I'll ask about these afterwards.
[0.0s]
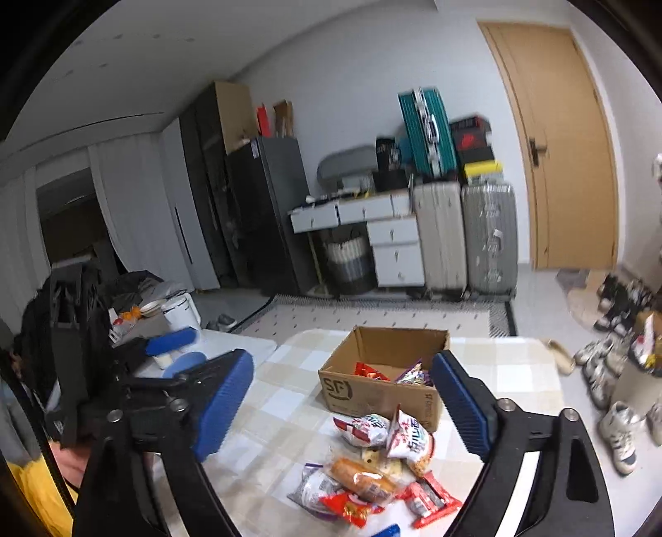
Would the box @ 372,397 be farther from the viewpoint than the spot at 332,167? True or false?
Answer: False
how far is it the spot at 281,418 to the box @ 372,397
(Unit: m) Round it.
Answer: Approx. 0.2 meters
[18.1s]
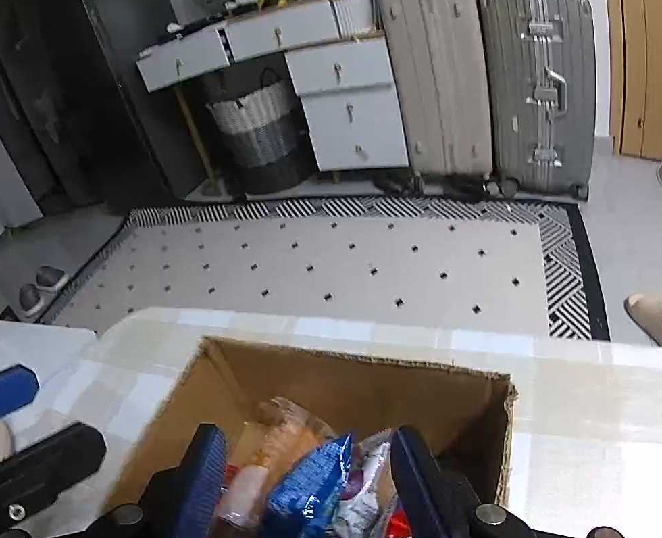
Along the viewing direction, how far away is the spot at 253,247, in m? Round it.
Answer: Approx. 1.6 meters
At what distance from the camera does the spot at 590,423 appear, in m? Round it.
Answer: Approx. 0.3 meters
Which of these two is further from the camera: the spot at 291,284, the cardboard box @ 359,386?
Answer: The spot at 291,284
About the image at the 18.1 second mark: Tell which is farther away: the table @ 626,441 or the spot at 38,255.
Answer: The spot at 38,255
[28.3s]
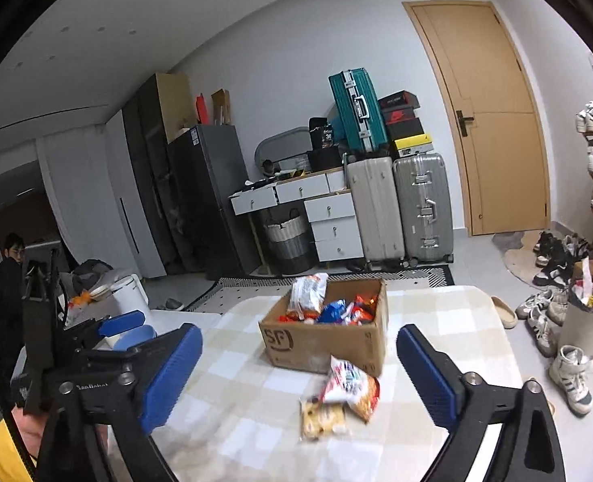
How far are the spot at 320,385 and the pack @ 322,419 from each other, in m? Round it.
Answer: Approx. 0.1 meters
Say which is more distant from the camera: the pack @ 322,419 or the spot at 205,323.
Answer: The spot at 205,323
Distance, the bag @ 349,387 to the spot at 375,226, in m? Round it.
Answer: Approx. 1.8 meters
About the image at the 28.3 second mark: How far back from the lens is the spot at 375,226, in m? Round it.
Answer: Approx. 2.0 meters
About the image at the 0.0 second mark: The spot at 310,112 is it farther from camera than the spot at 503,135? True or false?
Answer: True
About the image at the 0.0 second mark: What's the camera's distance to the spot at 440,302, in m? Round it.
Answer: Approx. 1.9 meters
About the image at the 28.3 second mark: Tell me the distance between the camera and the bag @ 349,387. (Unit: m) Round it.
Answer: Approx. 0.3 meters
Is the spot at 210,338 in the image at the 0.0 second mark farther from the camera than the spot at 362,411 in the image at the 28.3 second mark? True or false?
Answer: True
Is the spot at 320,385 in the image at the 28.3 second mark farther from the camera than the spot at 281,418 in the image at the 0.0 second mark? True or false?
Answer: False
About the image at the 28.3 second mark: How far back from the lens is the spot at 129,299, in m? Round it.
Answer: Approx. 1.0 meters
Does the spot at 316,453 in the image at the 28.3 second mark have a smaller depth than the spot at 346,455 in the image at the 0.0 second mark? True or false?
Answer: True
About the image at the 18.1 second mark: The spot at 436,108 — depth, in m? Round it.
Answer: Approx. 1.5 meters
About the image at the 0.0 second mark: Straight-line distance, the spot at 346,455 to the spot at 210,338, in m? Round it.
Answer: Approx. 1.0 meters
